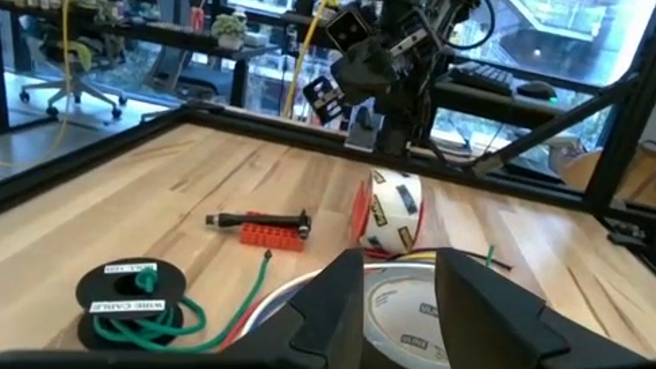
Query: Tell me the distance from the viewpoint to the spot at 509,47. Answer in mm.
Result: About 3411 mm
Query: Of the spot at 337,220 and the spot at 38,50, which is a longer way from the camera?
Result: The spot at 38,50
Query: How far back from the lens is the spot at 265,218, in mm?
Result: About 463 mm
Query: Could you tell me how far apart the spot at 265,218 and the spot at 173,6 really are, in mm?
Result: About 2300 mm
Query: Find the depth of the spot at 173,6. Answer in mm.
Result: About 2393 mm
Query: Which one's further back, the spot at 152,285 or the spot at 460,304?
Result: The spot at 152,285
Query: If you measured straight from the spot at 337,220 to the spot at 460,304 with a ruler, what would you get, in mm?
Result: About 455 mm
